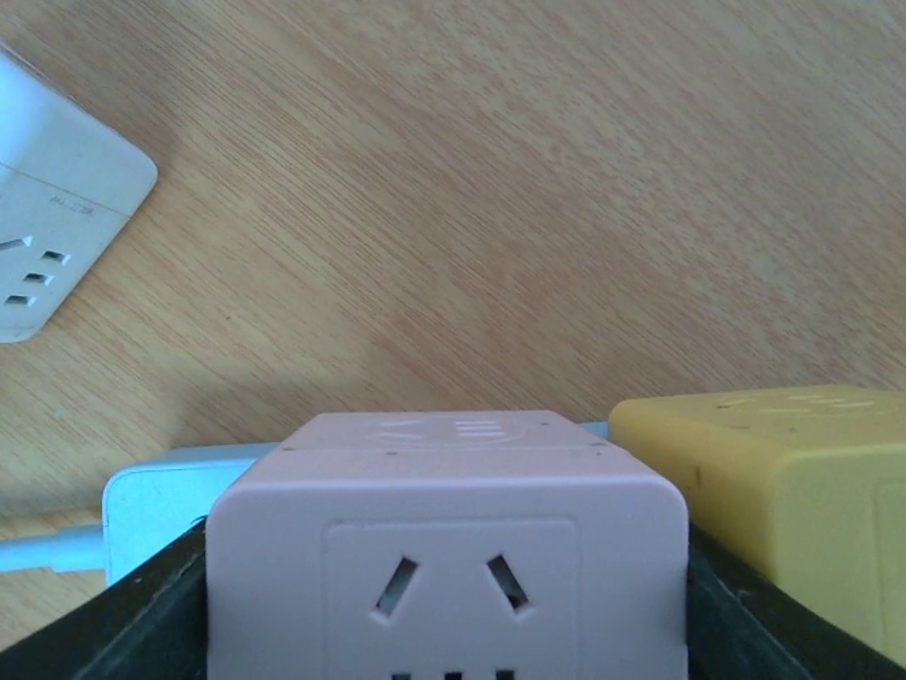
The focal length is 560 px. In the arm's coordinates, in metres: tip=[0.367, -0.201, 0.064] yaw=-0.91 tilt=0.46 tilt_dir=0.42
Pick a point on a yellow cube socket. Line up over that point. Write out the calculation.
Yellow cube socket: at (790, 475)
Spot straight below the gripper: (452, 532)
Gap right in the picture ≈ 0.041 m
Gap up in the picture ≈ 0.016 m
Picture right, in the arm's axes = (cos(yaw), sin(yaw)) = (cos(-0.91), sin(-0.91)) = (0.614, -0.790)
Picture up, in the arm's axes = (-sin(yaw), cos(yaw)) = (0.790, 0.614)
Move = gap right * picture right + gap up * picture up = 0.041 * (0.614, -0.790) + 0.016 * (0.790, 0.614) = (0.038, -0.023) m
Goal = tip + move = (0.367, -0.201) + (0.038, -0.023) = (0.405, -0.224) m
Length of the move = sqrt(0.038^2 + (-0.023)^2) = 0.044 m
Lined up to begin with (within 0.02 m)? 0.044 >= 0.02, so no
